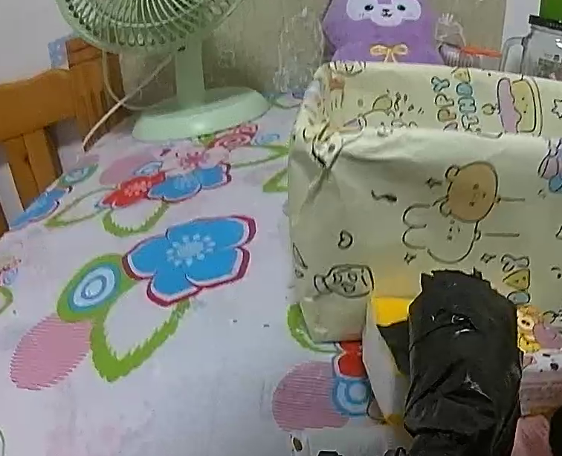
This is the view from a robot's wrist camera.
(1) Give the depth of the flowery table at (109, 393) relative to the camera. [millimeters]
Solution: 194 mm.
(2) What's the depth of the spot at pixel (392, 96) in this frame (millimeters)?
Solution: 280 mm.
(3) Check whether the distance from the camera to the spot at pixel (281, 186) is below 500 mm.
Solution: Yes.
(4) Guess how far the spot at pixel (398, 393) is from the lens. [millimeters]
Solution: 142 mm.
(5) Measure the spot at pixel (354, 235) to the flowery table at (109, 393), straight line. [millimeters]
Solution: 132 mm.
